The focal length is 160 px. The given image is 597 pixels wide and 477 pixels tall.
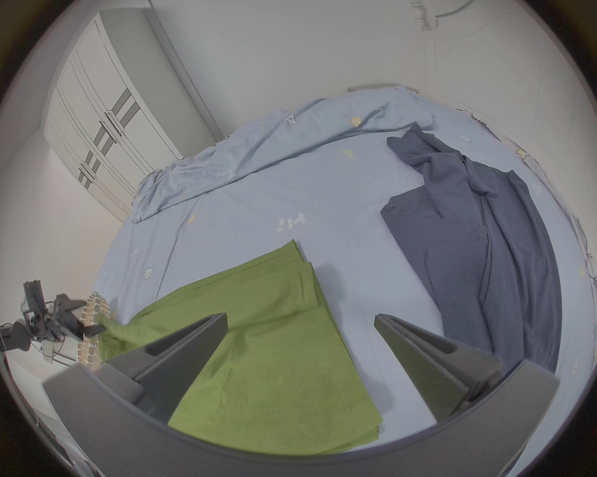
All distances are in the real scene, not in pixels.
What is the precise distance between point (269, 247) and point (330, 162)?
0.24 m

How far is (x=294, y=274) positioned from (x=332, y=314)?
68mm

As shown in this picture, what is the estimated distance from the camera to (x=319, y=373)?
5.23 inches

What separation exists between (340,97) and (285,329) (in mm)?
689

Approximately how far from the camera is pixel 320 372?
13.3 cm

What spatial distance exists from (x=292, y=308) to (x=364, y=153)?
35.7 centimetres

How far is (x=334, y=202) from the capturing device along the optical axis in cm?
27.0

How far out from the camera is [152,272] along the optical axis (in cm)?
31.9

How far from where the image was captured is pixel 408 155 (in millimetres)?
262

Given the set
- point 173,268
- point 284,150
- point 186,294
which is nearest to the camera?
point 186,294

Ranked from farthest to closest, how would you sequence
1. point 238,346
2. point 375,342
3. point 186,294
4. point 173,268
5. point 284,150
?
1. point 284,150
2. point 173,268
3. point 186,294
4. point 238,346
5. point 375,342

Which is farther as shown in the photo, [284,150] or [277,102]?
[277,102]

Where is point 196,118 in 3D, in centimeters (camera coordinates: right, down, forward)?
(-83.6, -97.9, 98.5)

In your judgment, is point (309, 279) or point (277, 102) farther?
point (277, 102)

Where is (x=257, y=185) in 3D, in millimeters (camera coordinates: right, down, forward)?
(-100, -129, 375)

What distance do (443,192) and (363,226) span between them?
0.14 meters

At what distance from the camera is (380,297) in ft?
0.54

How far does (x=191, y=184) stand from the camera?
1.610 feet

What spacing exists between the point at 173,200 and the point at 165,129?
710 millimetres

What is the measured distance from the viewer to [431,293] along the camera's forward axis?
0.476 ft

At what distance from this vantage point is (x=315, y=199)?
11.25 inches

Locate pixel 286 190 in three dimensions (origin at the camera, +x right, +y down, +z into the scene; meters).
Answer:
(-0.024, -0.099, 0.327)
